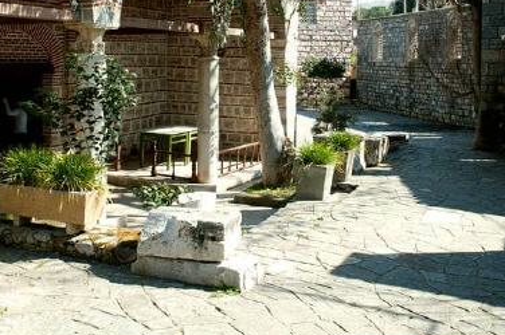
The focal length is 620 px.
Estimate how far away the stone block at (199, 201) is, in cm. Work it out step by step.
Edges: (176, 200), (216, 200)
True size ≈ 39.2 cm
Size in pixels = 216 − 176 = 40 px
Depth = focal length × true size ÷ size in pixels = 620 × 39.2 ÷ 40 = 607.6 cm
